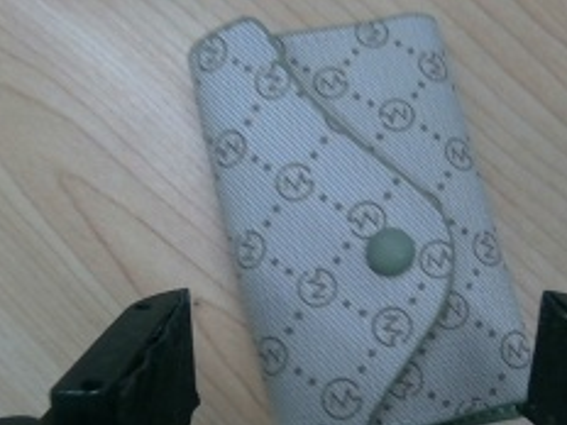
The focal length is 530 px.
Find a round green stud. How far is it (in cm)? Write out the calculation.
Location: (389, 252)
Edge pixels: (372, 235), (407, 270)
Apparent size = √((407 − 372)² + (270 − 235)²) = 49 px
Real size ≈ 1.0 cm
Distance = focal length × real size / apparent size = 530 × 1.0 / 49 = 10.8 cm
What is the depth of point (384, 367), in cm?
11.1
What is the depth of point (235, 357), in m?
0.14
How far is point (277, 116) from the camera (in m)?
0.12
